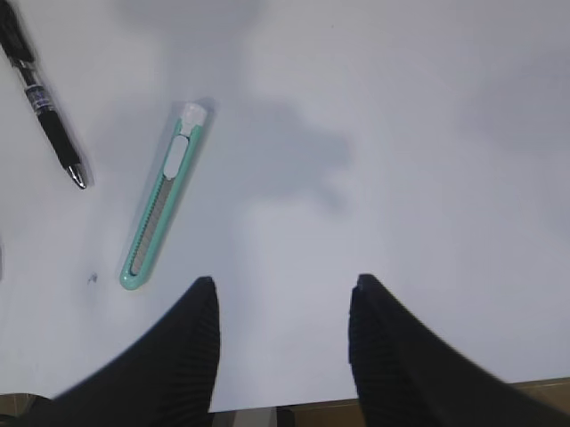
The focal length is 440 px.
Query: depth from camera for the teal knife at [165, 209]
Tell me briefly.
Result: Maybe 28.5cm.
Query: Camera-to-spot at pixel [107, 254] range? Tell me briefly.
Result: About 29.4cm from the camera.
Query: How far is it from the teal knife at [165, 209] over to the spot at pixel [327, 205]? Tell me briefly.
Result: Somewhere around 10.7cm.
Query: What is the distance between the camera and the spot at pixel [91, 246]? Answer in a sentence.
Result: It's 29.4cm away.
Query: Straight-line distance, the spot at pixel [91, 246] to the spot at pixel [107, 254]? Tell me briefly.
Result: About 1.2cm.
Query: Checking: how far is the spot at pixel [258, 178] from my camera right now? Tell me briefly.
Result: Approximately 29.3cm.
